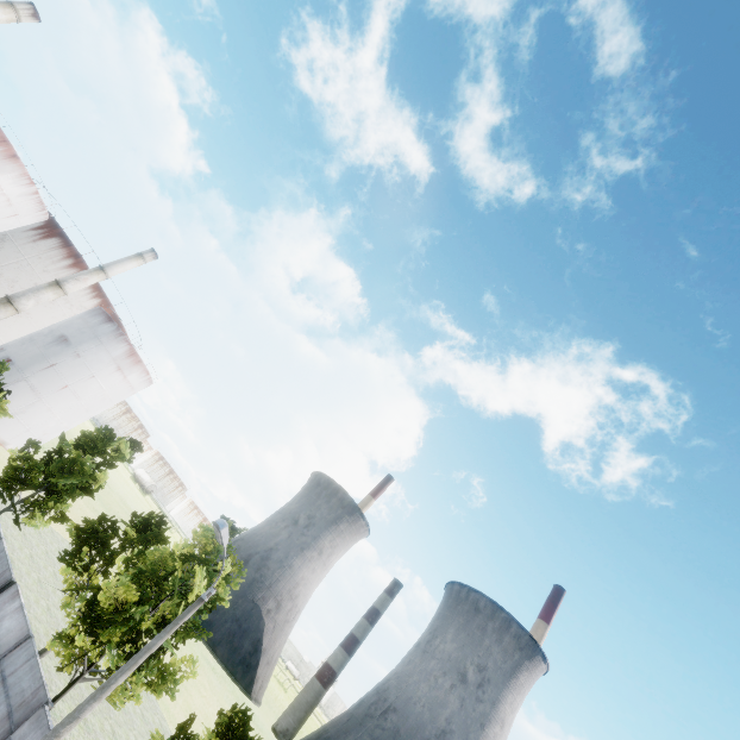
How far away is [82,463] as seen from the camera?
23.3 m

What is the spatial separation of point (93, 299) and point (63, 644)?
267ft

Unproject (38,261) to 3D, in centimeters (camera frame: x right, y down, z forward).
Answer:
(-6121, -2012, 7073)

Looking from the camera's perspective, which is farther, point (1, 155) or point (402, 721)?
point (402, 721)

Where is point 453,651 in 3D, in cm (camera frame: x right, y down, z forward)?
(1634, 5469, 7406)

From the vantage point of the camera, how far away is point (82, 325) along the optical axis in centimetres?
4980

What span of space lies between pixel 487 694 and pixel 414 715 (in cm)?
1401

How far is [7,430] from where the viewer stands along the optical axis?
44401 mm

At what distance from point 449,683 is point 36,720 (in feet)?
259

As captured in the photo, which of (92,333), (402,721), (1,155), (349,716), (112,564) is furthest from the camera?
(349,716)

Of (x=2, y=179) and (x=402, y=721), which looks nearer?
(x=2, y=179)

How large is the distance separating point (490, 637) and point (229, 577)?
7751 cm

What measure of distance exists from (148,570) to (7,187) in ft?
144

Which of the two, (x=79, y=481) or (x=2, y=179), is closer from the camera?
(x=79, y=481)

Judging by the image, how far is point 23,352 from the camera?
4609 centimetres

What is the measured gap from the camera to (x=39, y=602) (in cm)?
2661

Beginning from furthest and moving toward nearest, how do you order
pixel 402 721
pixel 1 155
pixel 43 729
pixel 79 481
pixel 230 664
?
pixel 230 664
pixel 402 721
pixel 1 155
pixel 79 481
pixel 43 729

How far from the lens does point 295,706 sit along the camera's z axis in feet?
259

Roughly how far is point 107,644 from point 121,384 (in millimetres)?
46093

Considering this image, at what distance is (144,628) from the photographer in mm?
14762

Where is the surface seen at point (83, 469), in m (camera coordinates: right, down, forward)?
(-17.43, 6.06, 23.34)

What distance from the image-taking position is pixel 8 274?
224ft

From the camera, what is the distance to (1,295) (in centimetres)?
6778
